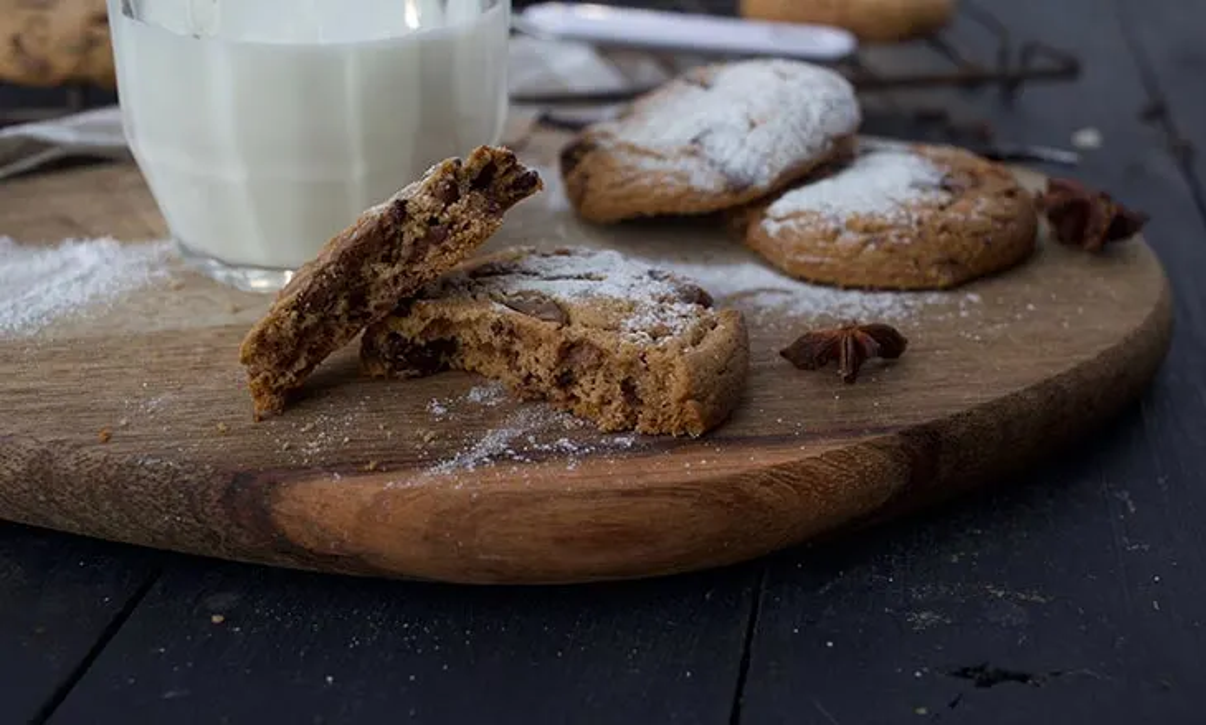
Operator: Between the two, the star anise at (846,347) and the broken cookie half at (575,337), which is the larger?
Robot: the broken cookie half
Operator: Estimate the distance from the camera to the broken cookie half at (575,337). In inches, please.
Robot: 15 inches
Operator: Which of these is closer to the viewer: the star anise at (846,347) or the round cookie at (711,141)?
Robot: the star anise
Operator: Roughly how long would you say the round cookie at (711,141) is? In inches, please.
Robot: 3 inches
